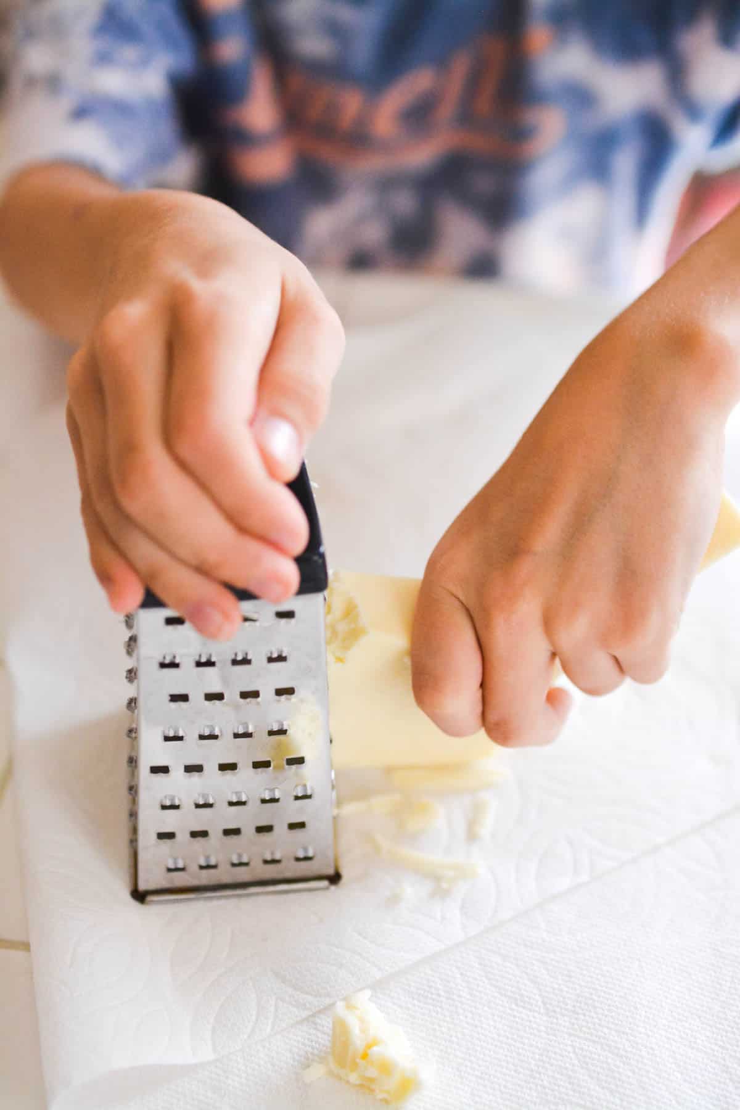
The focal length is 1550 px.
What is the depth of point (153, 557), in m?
0.357
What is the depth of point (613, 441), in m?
0.411
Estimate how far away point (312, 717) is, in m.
0.415
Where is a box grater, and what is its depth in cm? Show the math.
Pixel: (232, 746)
Edges: (212, 893), (302, 470)
Span in pixels = √((302 - 212)² + (893 - 470)²) = 432 px
True span ≈ 11.6 cm
Distance = focal length · true span / span in pixels = 1550 · 11.6 / 432 = 41.6 cm
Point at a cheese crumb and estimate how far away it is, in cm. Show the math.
Pixel: (447, 778)
Edges: (391, 779), (505, 776)
Span in pixels = √((505 - 391)² + (779 - 776)²) = 114 px
True span ≈ 3.5 cm
Distance = focal length · true span / span in pixels = 1550 · 3.5 / 114 = 47.6 cm
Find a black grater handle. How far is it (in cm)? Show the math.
Pixel: (303, 560)
Edges: (143, 607), (319, 530)
Span in pixels = √((319 - 143)² + (607 - 530)²) = 192 px
True span ≈ 4.6 cm
Distance = focal length · true span / span in pixels = 1550 · 4.6 / 192 = 37.1 cm
